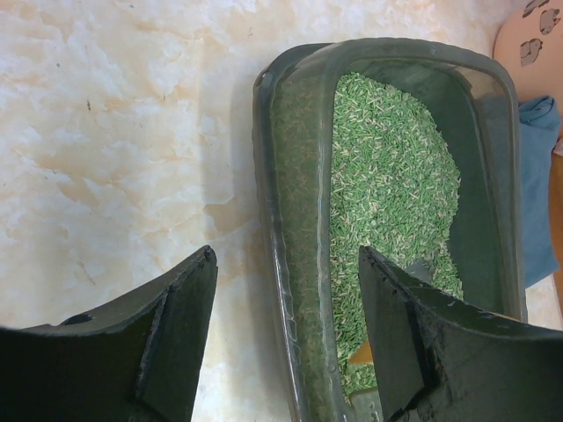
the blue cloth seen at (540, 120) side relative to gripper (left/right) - right
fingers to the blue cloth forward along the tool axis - 0.274 meters
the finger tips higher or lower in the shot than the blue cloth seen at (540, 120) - lower
